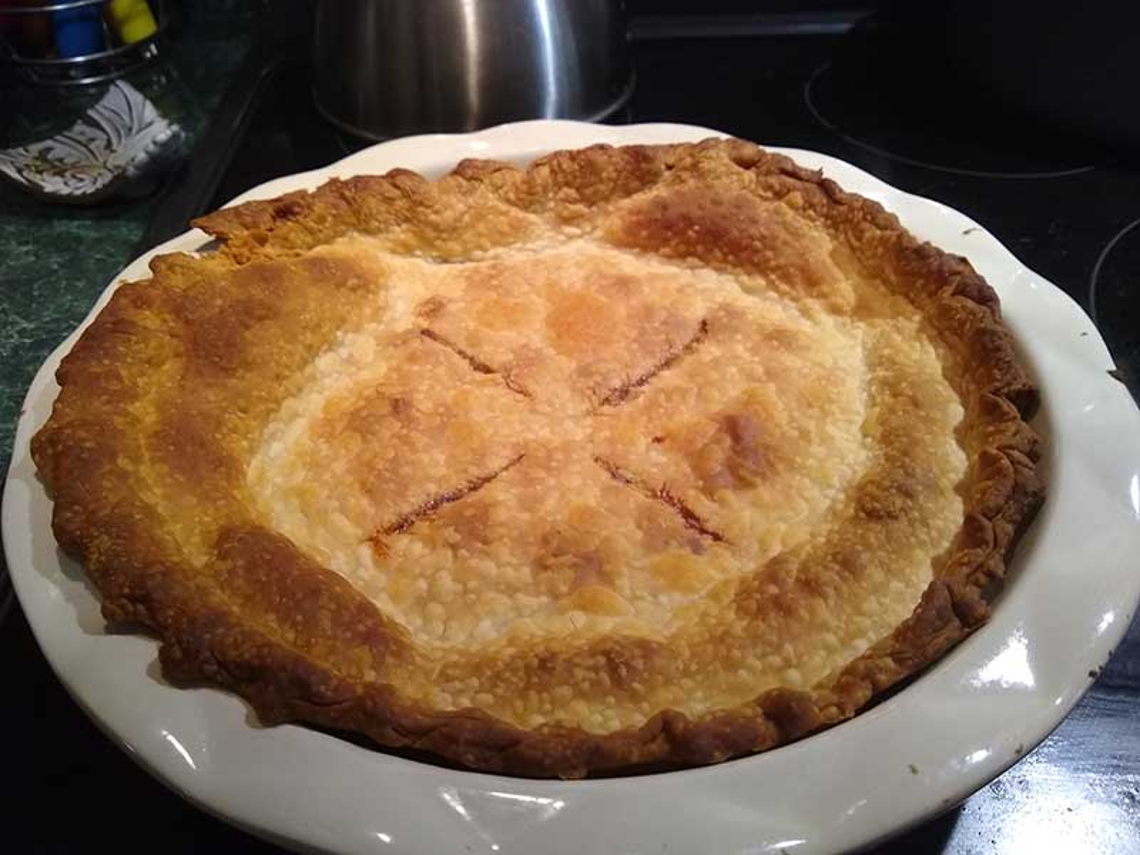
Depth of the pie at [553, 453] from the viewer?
16.0 in.
